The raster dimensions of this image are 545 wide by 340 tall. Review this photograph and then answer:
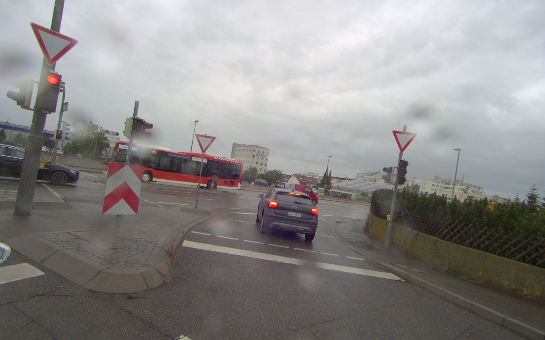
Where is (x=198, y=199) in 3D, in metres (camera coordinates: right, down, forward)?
(-4.54, 1.29, 17.01)

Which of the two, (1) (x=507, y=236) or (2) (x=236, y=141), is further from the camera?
(2) (x=236, y=141)

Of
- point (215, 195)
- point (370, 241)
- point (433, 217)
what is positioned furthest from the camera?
point (215, 195)

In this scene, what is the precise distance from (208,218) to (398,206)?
23.1 feet

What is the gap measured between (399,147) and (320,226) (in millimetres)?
4063

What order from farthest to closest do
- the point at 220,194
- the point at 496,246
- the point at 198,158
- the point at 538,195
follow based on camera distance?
the point at 538,195 > the point at 198,158 > the point at 220,194 > the point at 496,246

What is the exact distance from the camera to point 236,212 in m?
13.6

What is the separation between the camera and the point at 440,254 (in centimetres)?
771

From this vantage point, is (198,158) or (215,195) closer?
(215,195)

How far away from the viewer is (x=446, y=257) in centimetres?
741

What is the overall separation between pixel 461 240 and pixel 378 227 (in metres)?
4.81

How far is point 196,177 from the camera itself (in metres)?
25.5

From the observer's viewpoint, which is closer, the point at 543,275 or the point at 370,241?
the point at 543,275

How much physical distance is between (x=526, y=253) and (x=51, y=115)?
10660mm

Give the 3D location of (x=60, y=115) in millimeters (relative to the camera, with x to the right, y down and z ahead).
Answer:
(-4873, -1371, 6400)

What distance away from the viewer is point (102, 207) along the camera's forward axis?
8953 mm

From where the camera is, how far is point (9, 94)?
5718 millimetres

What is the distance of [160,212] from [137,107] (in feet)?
11.4

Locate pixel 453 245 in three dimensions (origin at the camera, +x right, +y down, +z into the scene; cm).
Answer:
(475, 173, 741)

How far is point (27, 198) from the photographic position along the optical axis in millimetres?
6080

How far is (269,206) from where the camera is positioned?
8613 mm

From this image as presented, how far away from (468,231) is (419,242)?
168 cm

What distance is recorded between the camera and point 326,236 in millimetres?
11104
